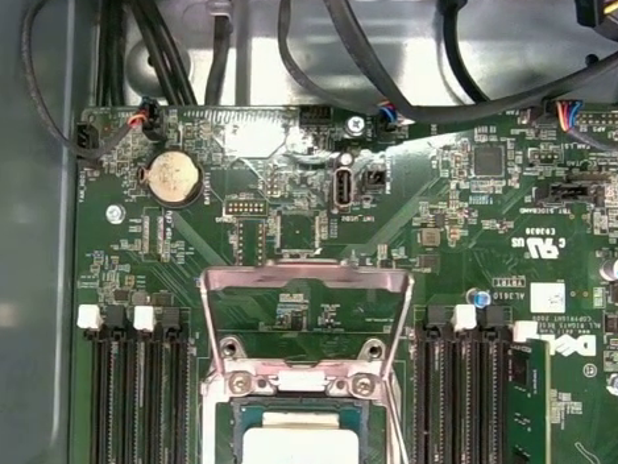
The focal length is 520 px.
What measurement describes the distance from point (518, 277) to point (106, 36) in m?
0.199

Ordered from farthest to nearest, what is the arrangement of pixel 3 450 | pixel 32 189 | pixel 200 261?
1. pixel 200 261
2. pixel 32 189
3. pixel 3 450

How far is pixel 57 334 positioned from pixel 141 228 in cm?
5.2

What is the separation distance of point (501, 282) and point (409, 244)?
0.126 feet

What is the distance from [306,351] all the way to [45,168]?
0.388 ft

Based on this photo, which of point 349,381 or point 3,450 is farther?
point 349,381

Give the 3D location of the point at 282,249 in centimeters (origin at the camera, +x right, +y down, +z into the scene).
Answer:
(-1.1, 0.7, 20.4)

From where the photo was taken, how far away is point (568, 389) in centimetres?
20.1

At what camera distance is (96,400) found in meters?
0.190

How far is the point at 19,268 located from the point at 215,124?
91 mm

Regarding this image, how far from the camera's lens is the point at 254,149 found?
208 mm

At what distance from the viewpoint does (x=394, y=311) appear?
0.662 ft

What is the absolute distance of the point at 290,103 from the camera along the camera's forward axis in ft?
0.740

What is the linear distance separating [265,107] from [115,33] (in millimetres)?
79

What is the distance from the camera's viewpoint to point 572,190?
202 mm

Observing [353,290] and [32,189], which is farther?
[353,290]

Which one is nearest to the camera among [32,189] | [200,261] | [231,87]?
[32,189]

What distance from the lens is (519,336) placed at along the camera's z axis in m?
0.183

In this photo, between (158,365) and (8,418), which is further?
(158,365)

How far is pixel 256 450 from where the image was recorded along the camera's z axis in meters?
0.185

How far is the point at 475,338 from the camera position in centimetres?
19.5

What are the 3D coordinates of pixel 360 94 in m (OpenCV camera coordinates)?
(0.021, -0.058, 0.226)

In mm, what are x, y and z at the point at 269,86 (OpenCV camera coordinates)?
(-17, -62, 226)
